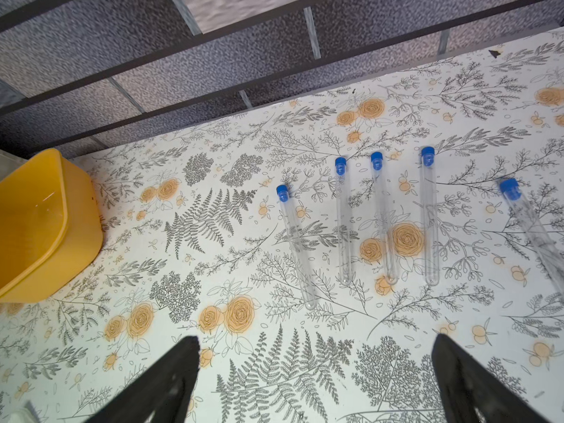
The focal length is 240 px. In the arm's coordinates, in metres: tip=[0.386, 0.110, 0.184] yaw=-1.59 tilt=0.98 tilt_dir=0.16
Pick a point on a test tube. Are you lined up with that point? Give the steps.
Test tube: pixel (307, 288)
Going straight down, the gripper lands at: (356, 349)
Error right in the image ≈ -0.050 m
Error up in the image ≈ 0.058 m
Image right, in the arm's axes = (cos(yaw), sin(yaw)) = (cos(-1.59), sin(-1.59)) = (-0.019, -1.000)
Image up, in the arm's axes = (-sin(yaw), cos(yaw)) = (1.000, -0.019)
Move = error right × image right + error up × image up = -0.050 × (-0.019, -1.000) + 0.058 × (1.000, -0.019) = (0.059, 0.049) m
New position = tip + move = (0.386, 0.110) + (0.059, 0.049) = (0.445, 0.159) m
Length of the move = √(0.059² + 0.049²) = 0.077 m
Lined up (within 0.02 m)? 0.077 ≥ 0.02, so no
